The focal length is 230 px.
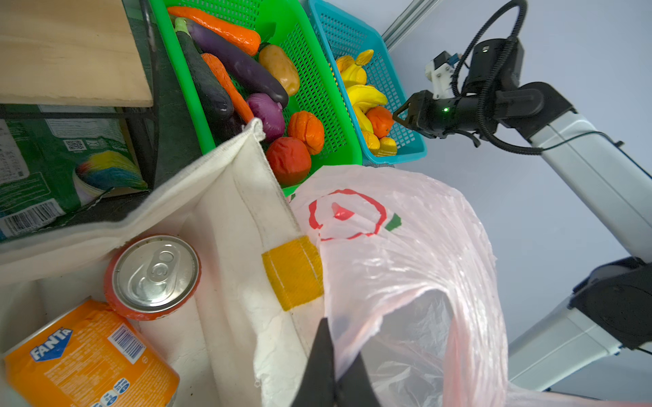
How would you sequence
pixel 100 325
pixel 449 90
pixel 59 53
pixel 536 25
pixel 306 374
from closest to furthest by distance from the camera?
pixel 306 374 < pixel 59 53 < pixel 100 325 < pixel 449 90 < pixel 536 25

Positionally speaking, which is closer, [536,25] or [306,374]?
[306,374]

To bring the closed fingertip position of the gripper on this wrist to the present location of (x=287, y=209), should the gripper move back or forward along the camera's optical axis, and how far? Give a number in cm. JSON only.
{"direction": "forward", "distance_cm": 4.5}

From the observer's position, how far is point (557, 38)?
0.46 m

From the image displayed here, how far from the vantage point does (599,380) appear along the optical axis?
0.51m

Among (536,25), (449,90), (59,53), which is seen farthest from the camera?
(536,25)

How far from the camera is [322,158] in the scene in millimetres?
449

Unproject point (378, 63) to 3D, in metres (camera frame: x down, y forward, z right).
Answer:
(-0.350, 0.625, 0.136)

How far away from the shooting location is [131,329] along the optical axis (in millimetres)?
206

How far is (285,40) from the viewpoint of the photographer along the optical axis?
0.46m

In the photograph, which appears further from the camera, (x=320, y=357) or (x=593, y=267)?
(x=593, y=267)

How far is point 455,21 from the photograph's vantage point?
22.27 inches

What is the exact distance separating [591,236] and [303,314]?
657 millimetres

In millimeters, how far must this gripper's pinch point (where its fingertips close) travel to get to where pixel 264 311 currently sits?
82

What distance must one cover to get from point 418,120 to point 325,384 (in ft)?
1.50

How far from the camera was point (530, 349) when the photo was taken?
33.3 centimetres

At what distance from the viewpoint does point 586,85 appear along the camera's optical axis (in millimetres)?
446

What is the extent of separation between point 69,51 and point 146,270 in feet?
0.47

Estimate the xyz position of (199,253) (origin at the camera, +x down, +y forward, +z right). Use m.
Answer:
(0.049, 0.224, -0.127)

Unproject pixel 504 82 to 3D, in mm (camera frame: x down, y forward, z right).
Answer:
(-168, 349, 268)

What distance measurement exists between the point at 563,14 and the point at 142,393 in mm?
831

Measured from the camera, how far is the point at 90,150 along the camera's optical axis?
21.6cm

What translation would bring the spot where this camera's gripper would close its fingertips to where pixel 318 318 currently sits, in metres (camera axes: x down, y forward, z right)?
(0.023, 0.058, -0.006)

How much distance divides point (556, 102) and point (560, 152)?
0.202 ft

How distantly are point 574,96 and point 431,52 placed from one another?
32.0 cm

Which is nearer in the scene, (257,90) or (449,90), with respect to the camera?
(257,90)

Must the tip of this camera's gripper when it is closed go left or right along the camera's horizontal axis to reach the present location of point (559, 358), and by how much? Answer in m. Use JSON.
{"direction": "right", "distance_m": 0.317}
